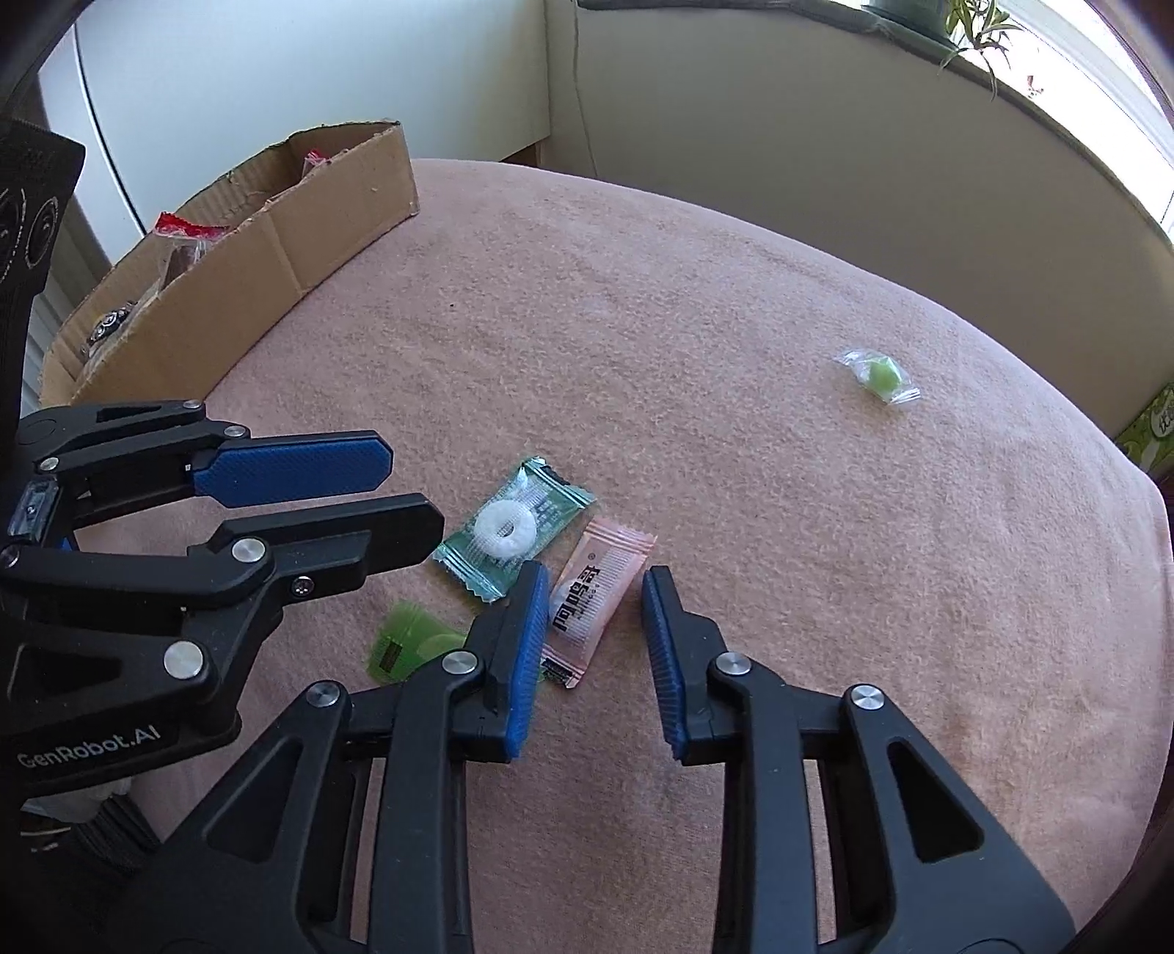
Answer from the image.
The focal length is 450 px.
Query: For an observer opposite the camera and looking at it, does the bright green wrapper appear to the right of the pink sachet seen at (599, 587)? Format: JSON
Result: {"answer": "yes"}
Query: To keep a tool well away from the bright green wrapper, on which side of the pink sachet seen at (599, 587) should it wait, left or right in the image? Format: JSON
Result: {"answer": "right"}
